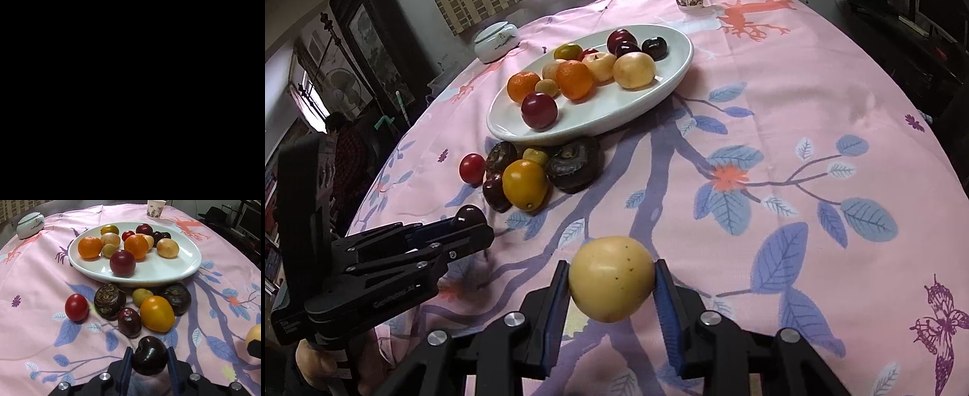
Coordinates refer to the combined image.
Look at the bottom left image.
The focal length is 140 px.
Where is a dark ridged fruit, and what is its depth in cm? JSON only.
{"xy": [109, 301], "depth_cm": 15.7}
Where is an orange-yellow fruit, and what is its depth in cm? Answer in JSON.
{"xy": [157, 314], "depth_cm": 14.6}
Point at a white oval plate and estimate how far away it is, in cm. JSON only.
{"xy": [163, 270], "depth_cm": 23.1}
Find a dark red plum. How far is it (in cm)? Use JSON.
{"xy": [122, 263], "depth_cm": 18.8}
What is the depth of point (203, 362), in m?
0.149
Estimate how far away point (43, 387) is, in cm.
10.0
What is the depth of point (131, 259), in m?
0.193
